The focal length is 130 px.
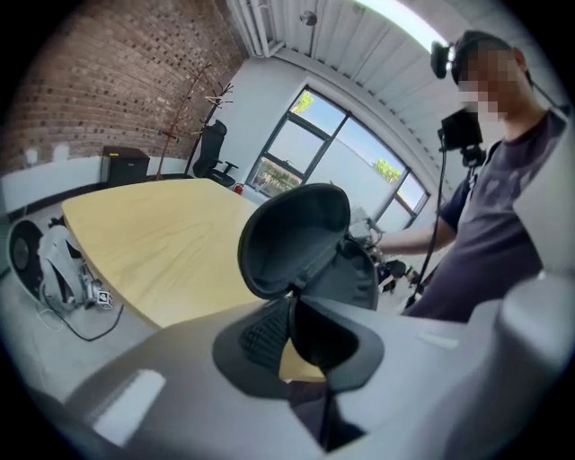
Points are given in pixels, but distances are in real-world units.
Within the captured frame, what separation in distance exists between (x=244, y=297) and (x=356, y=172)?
2603 millimetres

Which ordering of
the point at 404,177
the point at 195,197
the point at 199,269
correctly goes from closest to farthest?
the point at 199,269, the point at 195,197, the point at 404,177

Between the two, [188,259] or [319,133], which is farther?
[319,133]

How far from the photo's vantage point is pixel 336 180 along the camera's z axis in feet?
7.362

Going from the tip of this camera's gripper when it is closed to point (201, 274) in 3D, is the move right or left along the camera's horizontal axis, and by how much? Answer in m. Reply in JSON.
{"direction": "left", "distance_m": 0.147}

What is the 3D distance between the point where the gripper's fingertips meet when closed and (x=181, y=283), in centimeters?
16.6

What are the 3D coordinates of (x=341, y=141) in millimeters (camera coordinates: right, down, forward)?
(877, -1520, 2028)

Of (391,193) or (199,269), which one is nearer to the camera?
(199,269)

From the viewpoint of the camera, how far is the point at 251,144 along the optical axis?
183.4cm

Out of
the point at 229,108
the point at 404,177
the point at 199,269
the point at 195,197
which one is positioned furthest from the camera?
the point at 404,177

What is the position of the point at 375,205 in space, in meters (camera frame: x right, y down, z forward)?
(1.644, -0.463, 2.362)

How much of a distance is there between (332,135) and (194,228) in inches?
100.08

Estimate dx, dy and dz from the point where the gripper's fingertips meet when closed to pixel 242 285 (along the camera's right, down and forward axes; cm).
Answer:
(-9.1, 4.2, 10.2)

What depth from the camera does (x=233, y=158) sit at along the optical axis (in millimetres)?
1880

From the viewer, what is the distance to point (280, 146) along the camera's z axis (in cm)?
209.6

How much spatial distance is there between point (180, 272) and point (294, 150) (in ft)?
7.925

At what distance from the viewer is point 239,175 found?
1.968 m

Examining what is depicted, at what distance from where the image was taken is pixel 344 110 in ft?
6.019

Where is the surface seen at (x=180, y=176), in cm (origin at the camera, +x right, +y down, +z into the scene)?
(-181.4, -86.2, 177.1)

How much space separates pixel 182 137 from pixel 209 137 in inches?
23.49

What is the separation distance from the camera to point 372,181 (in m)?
2.223

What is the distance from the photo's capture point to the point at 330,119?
190.7 cm

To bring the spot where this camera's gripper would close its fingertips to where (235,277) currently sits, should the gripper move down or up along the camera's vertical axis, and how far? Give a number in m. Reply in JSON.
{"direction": "down", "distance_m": 0.031}

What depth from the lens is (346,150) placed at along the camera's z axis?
6.815ft

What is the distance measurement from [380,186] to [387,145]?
2.631 ft

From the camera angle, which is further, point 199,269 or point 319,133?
point 319,133

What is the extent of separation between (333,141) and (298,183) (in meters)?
0.965
